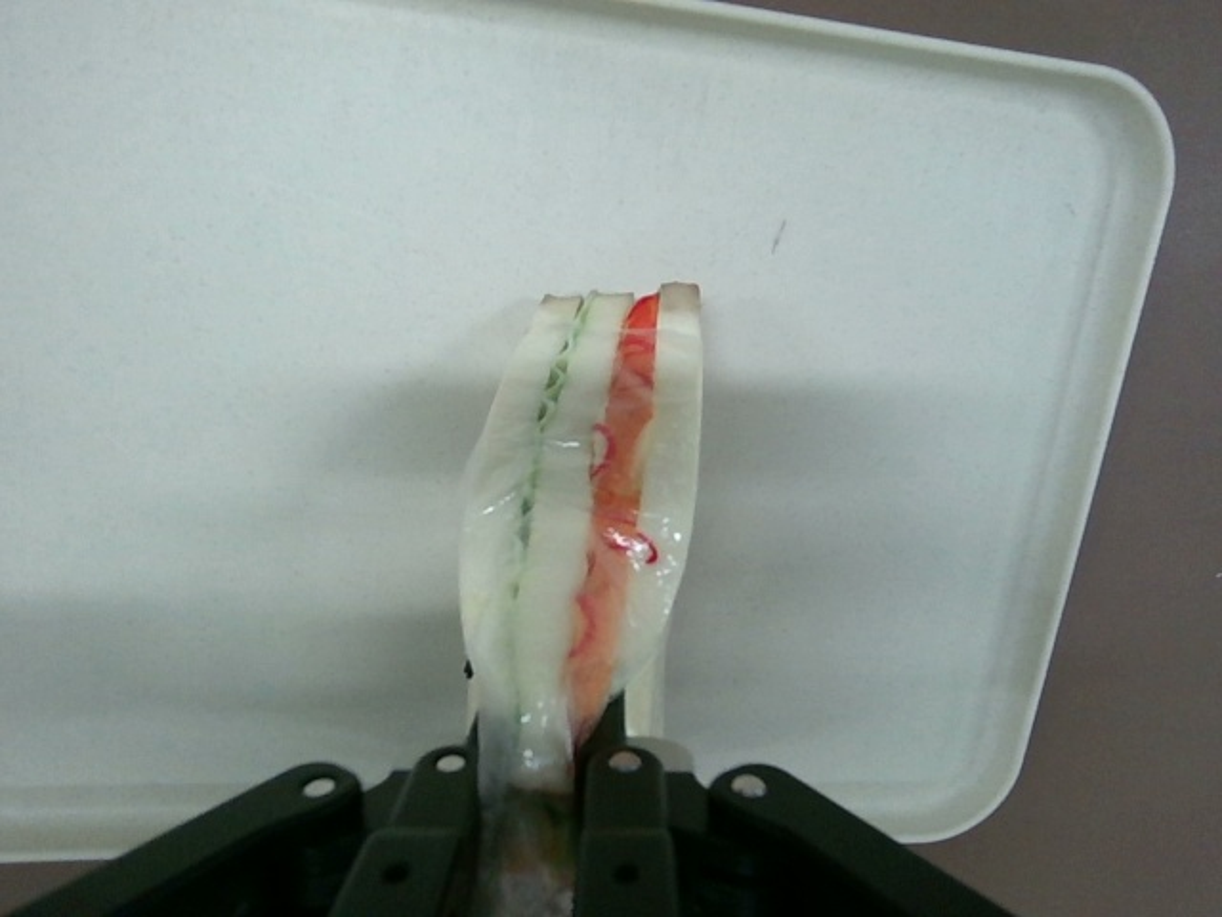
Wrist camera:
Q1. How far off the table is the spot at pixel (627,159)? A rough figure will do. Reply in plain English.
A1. Its height is 0 cm.

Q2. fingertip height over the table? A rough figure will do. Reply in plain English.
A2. I'd estimate 8 cm.

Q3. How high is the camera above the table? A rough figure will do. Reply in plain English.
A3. It's 22 cm up.

